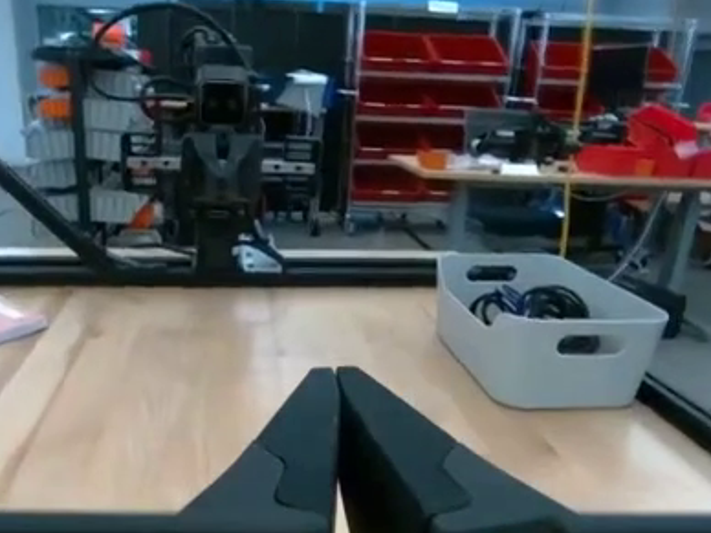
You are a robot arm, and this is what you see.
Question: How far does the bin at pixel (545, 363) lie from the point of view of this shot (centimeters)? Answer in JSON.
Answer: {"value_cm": 47.4}

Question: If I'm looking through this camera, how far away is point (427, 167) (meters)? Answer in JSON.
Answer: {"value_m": 2.600}

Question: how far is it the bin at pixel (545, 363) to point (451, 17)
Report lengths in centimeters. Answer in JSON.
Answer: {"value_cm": 427.7}

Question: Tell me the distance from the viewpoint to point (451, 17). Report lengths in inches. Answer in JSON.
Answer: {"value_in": 170.0}

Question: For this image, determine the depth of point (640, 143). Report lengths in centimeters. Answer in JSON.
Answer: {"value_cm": 276.1}

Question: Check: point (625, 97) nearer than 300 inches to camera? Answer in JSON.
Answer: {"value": true}

